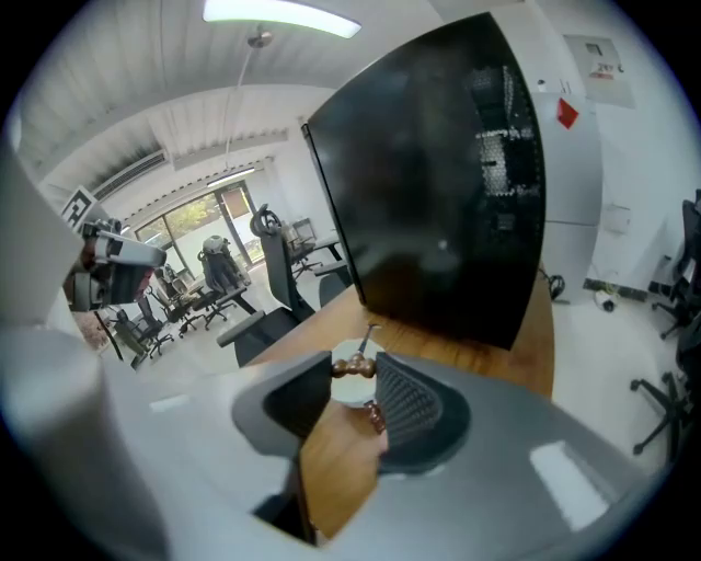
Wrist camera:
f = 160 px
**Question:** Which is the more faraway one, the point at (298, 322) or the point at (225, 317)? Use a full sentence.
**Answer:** Of the point at (298, 322) and the point at (225, 317), the more remote from the camera is the point at (225, 317).

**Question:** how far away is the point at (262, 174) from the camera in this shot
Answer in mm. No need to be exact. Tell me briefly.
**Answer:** The camera depth at the point at (262, 174) is 3827 millimeters.

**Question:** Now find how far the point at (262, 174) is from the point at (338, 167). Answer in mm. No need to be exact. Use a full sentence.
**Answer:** The distance separating the point at (338, 167) and the point at (262, 174) is roughly 5021 millimeters.

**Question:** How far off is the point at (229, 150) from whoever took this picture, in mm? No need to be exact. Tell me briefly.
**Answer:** The camera depth at the point at (229, 150) is 2252 millimeters.

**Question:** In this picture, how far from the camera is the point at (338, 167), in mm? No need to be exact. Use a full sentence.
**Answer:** The photo places the point at (338, 167) at a depth of 265 millimeters.

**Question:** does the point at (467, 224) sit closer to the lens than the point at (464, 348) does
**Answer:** Yes.

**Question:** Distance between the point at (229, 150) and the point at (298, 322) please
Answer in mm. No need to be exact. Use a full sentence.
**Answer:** A straight line from the point at (229, 150) to the point at (298, 322) would be 3554 millimeters long.

